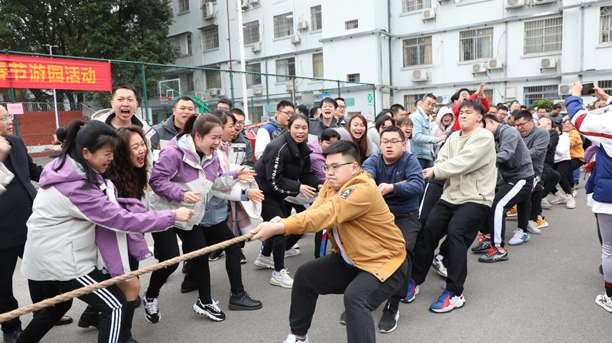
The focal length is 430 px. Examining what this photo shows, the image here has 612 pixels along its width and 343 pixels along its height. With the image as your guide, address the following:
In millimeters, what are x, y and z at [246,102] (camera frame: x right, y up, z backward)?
(-1876, 2165, -13552)

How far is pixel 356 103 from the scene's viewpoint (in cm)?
2129

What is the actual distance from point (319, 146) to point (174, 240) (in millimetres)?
2247

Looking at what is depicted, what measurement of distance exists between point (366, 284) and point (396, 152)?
1.44 m

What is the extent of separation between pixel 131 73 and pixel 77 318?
7.80 meters

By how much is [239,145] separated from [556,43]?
17.4 meters

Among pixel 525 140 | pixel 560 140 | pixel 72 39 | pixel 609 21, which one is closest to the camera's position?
pixel 525 140

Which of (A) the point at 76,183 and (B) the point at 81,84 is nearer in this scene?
(A) the point at 76,183

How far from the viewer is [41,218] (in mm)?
2556

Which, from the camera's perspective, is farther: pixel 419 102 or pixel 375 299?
pixel 419 102

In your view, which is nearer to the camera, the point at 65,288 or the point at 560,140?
the point at 65,288

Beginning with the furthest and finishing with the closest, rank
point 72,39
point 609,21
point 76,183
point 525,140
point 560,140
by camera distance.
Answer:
point 72,39 → point 609,21 → point 560,140 → point 525,140 → point 76,183

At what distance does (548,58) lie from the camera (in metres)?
17.6

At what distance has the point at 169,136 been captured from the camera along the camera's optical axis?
444 centimetres

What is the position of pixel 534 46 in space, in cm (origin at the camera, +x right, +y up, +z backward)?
(977, 534, -1824)

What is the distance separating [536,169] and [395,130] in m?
3.42

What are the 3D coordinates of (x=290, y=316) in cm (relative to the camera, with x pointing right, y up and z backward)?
(-11, -101, -299)

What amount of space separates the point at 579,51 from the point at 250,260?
17277mm

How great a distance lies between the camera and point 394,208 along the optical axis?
3801 millimetres

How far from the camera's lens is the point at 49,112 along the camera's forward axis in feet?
51.3

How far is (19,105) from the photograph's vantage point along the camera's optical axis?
6997 mm

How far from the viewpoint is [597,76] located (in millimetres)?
16637

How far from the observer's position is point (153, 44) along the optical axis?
2398 cm
